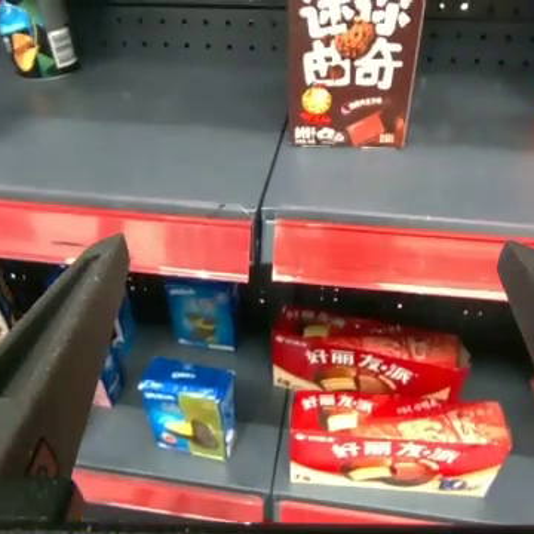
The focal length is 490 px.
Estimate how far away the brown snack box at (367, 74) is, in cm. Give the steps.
True span ~ 8.4 cm
Edges: (289, 74), (414, 74)
Apparent span = 414 - 289 = 125 px
Distance from the camera = focal length * true span / apparent span = 490 * 8.4 / 125 = 32.9 cm
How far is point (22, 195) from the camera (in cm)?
31.8
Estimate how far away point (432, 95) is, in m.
0.436
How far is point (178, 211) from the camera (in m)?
0.305
